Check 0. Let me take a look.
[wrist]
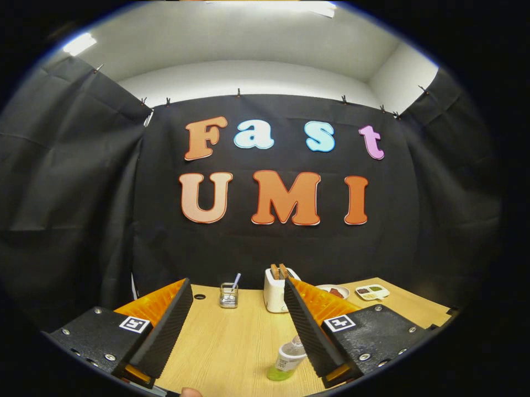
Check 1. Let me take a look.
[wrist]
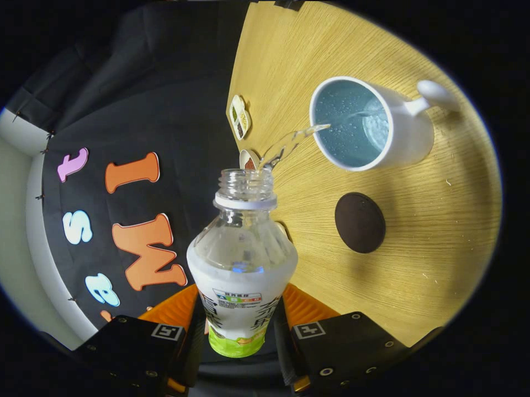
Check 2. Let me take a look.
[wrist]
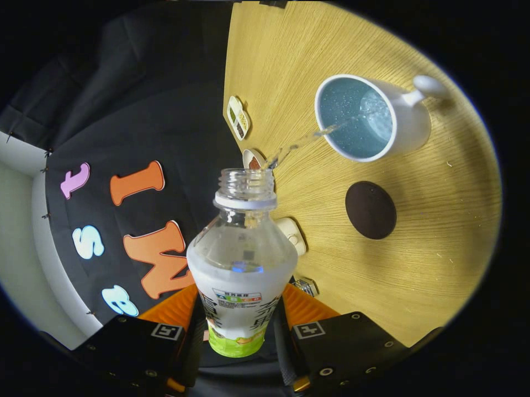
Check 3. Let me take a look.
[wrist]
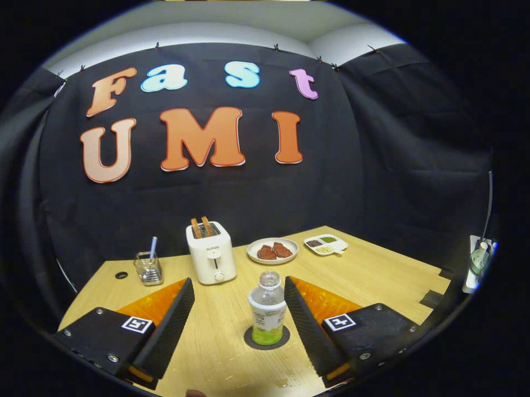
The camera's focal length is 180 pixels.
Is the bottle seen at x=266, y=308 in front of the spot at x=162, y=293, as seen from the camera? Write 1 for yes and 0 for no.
0

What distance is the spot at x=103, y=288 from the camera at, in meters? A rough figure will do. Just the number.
0.33

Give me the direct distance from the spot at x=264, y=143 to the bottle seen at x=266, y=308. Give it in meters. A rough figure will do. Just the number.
0.76

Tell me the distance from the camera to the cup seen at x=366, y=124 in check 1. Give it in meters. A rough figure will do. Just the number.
0.16

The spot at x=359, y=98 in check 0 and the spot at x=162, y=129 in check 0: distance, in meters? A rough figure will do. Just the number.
1.67

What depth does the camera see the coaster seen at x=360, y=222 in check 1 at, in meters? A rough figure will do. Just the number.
0.26

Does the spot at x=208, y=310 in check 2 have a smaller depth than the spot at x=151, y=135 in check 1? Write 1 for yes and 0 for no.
1

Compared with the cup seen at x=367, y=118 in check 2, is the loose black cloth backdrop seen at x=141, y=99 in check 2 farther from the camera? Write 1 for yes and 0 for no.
1

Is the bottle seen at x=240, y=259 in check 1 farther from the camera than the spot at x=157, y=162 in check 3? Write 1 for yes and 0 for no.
0

